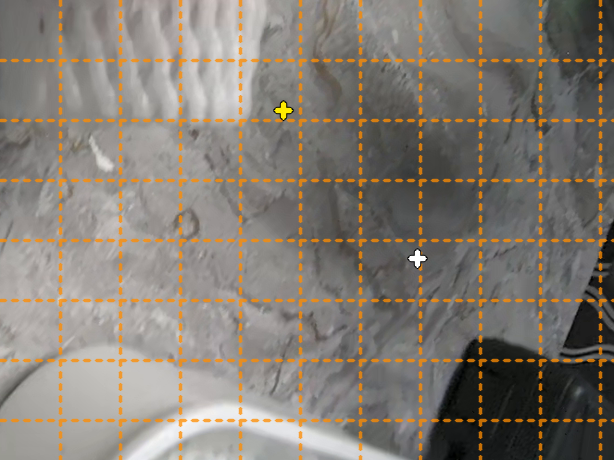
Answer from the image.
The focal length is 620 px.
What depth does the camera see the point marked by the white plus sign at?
around 38.6 centimetres

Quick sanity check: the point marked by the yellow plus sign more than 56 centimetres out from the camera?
no

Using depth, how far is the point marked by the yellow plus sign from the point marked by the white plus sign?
around 15.1 centimetres

